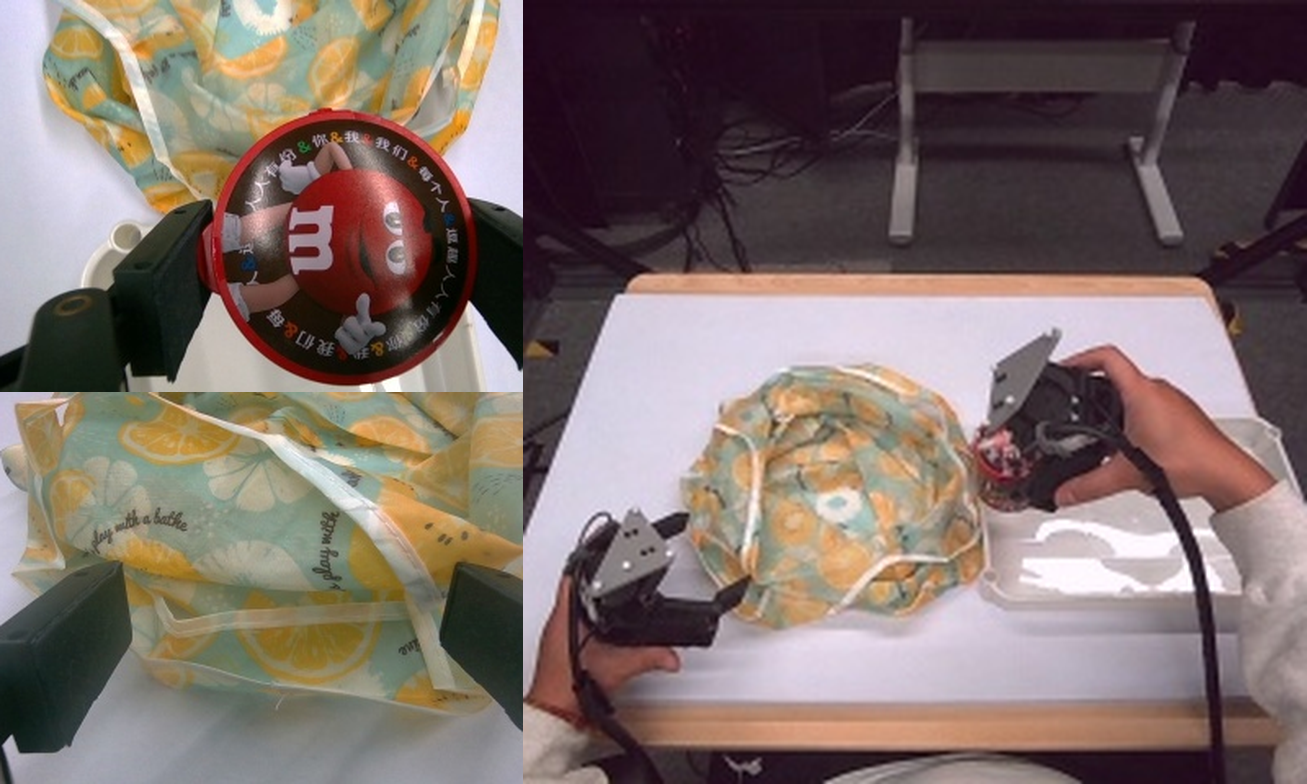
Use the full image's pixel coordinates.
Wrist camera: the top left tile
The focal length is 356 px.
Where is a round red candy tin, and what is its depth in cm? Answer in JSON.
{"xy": [343, 245], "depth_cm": 8.0}
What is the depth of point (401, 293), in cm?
8.1
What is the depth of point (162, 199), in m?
0.20
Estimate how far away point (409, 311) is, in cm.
8.1
